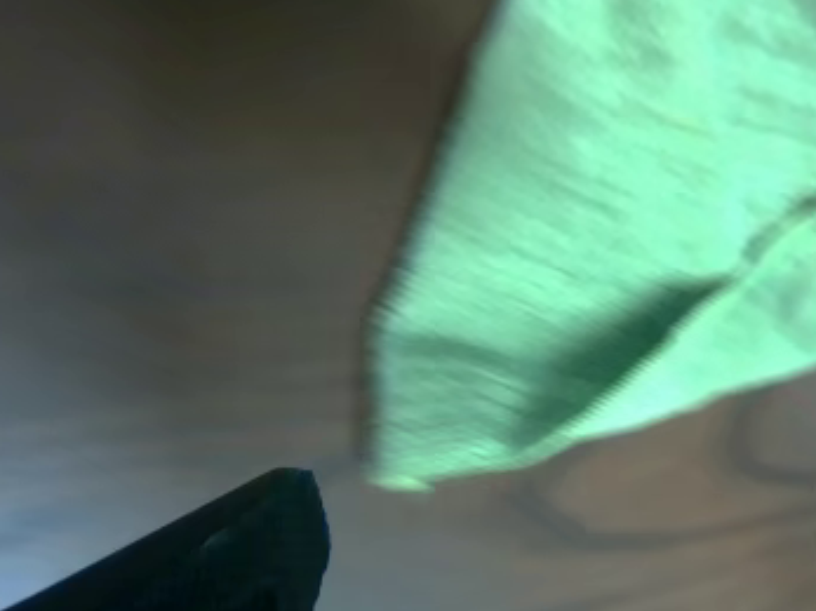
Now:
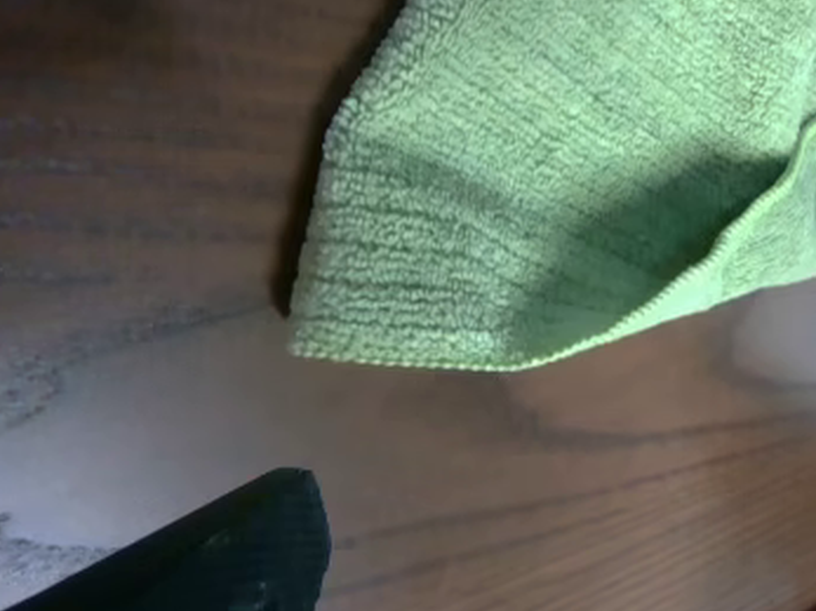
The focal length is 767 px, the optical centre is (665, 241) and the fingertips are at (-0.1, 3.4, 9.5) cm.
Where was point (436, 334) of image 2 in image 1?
[465, 450]
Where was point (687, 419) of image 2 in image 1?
[723, 517]
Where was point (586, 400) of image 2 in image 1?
[617, 506]
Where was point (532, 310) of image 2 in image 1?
[532, 425]
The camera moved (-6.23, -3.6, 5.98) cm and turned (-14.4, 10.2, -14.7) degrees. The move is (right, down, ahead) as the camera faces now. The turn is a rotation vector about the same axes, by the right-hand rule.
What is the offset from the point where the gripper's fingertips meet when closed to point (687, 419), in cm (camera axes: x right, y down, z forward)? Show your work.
Same point in image 1: (723, 517)
Lens distortion: small
Without the rotation = (723, 517) rotated by (14.4, -10.2, 14.7) degrees = (543, 305)
Parallax in x = 543 - 687 = -144 px
Pixels from centre = 543 - 665 = -122 px
Depth = (focal length * move right - pixels from centre * move ahead) / parallax = (767 * (-6.23) - (-122) * 5.98) / (-144) = (-4778.41 - (-729.56)) / (-144) = -4048.85 / (-144) = 28.1 cm
Right of the camera = (x - centre x) * depth / focal length = (687 - 665) * 28.1 / 767 = 0.8 cm
Down from the camera = (y - centre y) * depth / focal length = (419 - 241) * 28.1 / 767 = 6.5 cm
From the fingertips = (right, down, depth) - fingertips = (0.8, 6.5, 28.1) - (-0.1, 3.4, 9.5) = (0.9, 3.1, 18.6) cm
If I closed now, would that point be between the fingertips? no
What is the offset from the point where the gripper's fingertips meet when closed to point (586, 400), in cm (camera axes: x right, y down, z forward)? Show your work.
Same point in image 1: (617, 506)
Lens distortion: small
Without the rotation = (617, 506) rotated by (14.4, -10.2, 14.7) degrees = (443, 273)
Parallax in x = 443 - 586 = -143 px
Pixels from centre = 443 - 665 = -222 px
Depth = (focal length * move right - pixels from centre * move ahead) / parallax = (767 * (-6.23) - (-222) * 5.98) / (-143) = (-4778.41 - (-1327.56)) / (-143) = -3450.85 / (-143) = 24.1 cm
Right of the camera = (x - centre x) * depth / focal length = (586 - 665) * 24.1 / 767 = -2.5 cm
Down from the camera = (y - centre y) * depth / focal length = (400 - 241) * 24.1 / 767 = 5.0 cm
From the fingertips = (right, down, depth) - fingertips = (-2.5, 5.0, 24.1) - (-0.1, 3.4, 9.5) = (-2.4, 1.6, 14.6) cm
If I closed now, would that point be between the fingertips? no
